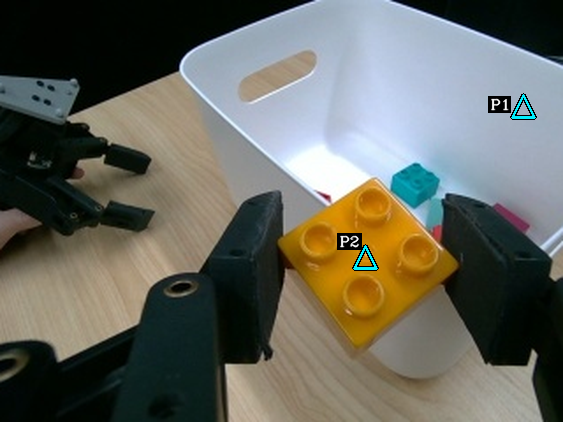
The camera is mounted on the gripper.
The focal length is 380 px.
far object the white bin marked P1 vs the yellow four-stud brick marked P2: the white bin
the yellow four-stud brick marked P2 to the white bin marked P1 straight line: 0.231 m
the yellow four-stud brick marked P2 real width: 0.032 m
